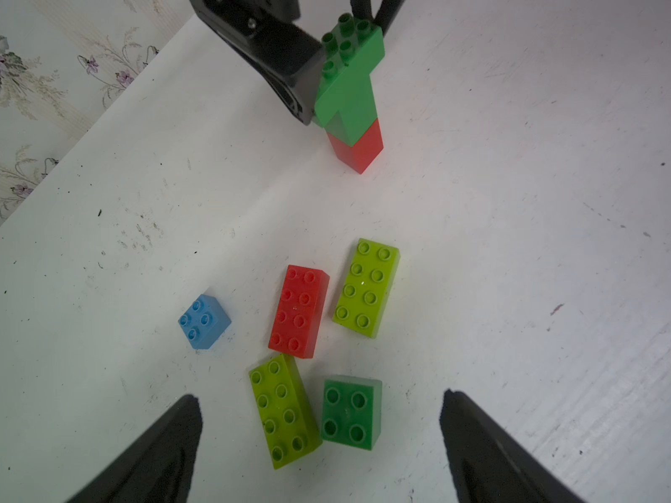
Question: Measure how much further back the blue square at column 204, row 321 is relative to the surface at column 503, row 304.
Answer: 1.6 inches

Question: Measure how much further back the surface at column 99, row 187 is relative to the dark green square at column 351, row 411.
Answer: 7.9 inches

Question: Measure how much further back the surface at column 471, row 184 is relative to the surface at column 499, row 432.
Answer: 6.0 inches

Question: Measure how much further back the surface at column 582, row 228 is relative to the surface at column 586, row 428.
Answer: 1.2 inches

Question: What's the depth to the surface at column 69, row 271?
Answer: 13.4 inches

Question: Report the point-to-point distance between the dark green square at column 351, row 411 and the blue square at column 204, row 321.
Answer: 5.7 inches

